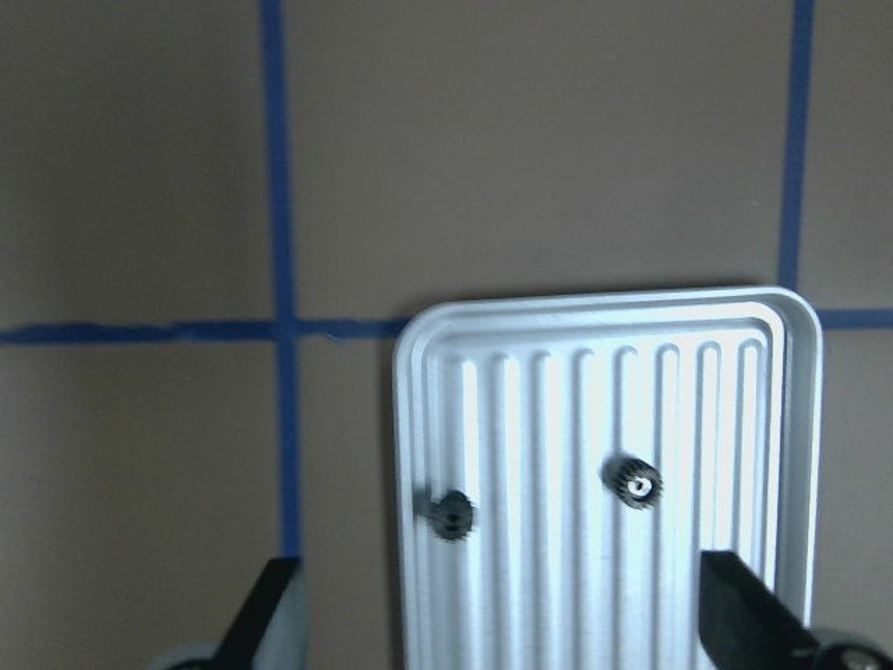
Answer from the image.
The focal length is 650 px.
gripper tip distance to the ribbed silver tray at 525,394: 157 mm
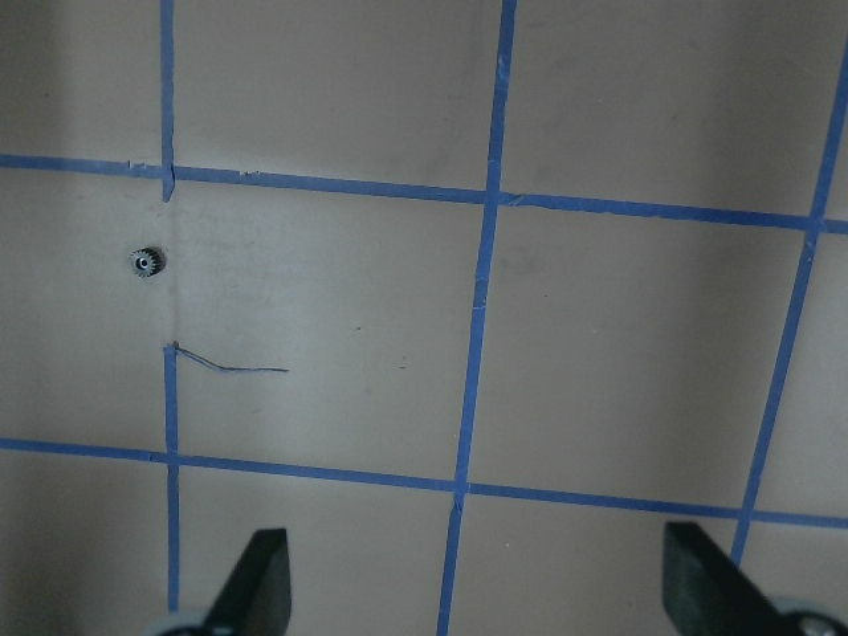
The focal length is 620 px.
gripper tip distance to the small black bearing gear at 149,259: 406 mm
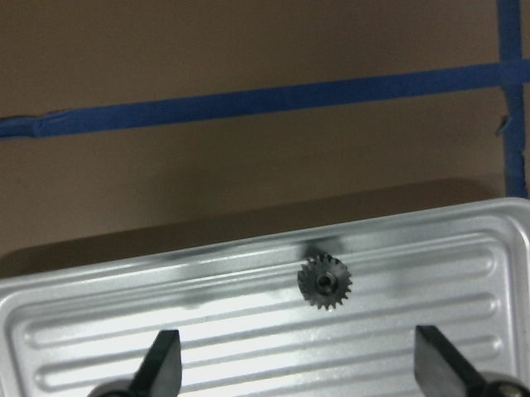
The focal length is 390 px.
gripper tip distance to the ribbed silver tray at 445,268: 72 mm
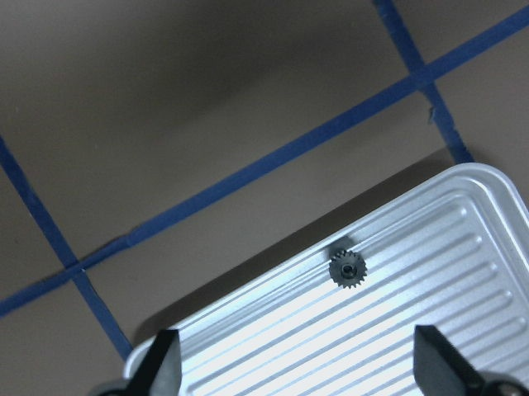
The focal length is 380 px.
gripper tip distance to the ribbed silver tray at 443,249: 117 mm
